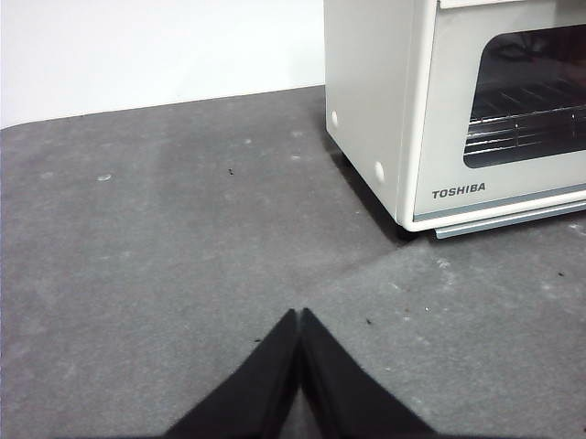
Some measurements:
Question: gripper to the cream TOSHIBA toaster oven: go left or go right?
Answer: right

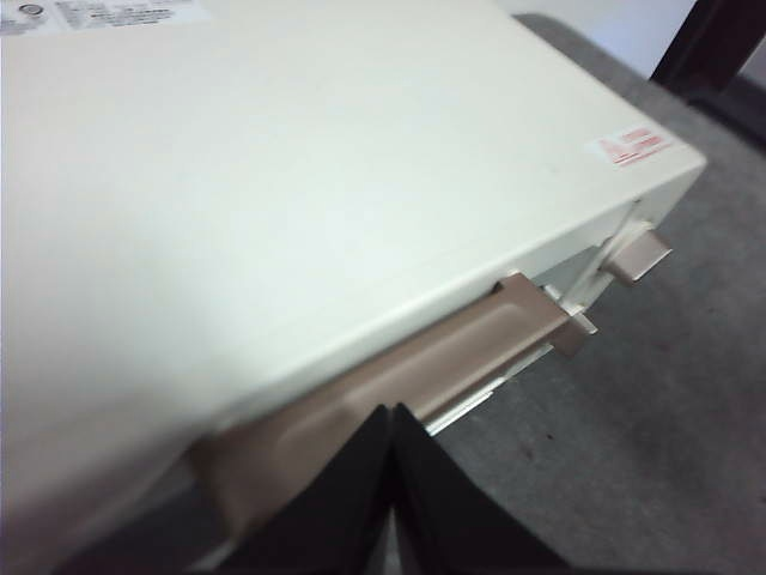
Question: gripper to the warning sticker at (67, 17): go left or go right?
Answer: left

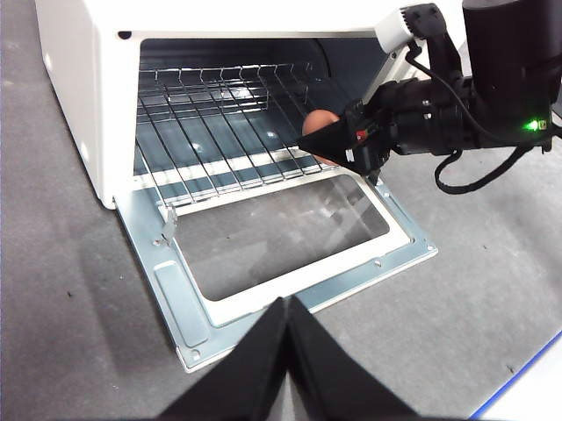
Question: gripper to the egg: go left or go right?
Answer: right

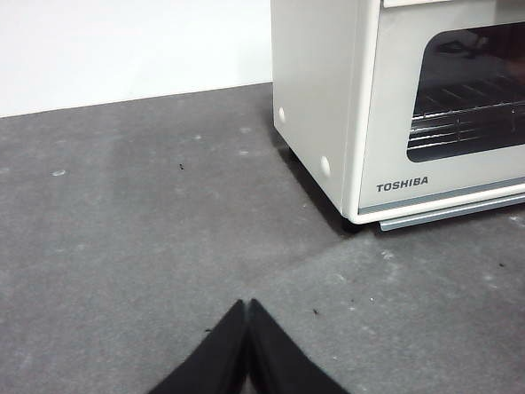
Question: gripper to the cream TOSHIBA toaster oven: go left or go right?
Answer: right

